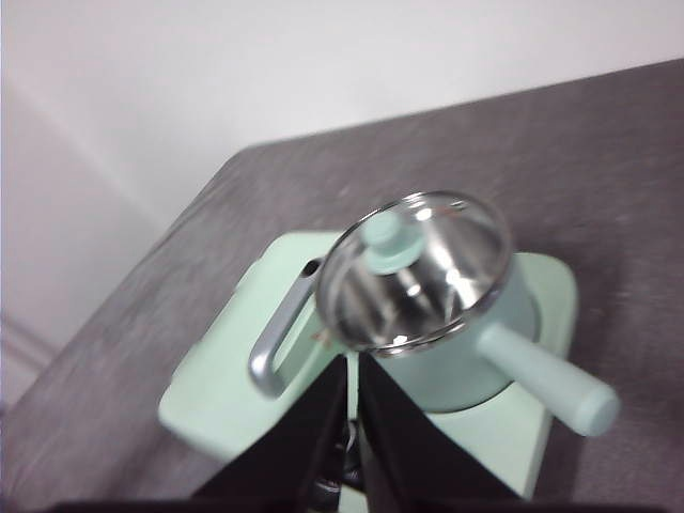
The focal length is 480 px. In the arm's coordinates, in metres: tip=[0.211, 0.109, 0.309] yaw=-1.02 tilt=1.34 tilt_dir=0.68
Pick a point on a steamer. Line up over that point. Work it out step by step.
Steamer: pixel (470, 337)
Going straight down, the gripper lands: below the image
Offset right in the image ≈ 0.004 m
Offset up in the image ≈ 0.140 m
Image right, in the arm's axes = (cos(yaw), sin(yaw)) = (cos(-1.02), sin(-1.02)) = (0.523, -0.852)
Image up, in the arm's axes = (-sin(yaw), cos(yaw)) = (0.852, 0.523)
Move = offset right · image right + offset up · image up = 0.004 · (0.523, -0.852) + 0.140 · (0.852, 0.523) = (0.121, 0.070) m
New position = tip + move = (0.211, 0.109) + (0.121, 0.070) = (0.332, 0.179) m
Length of the move = √(0.121² + 0.070²) = 0.140 m
Lined up before moving (within 0.02 m)? 0.140 ≥ 0.02, so no
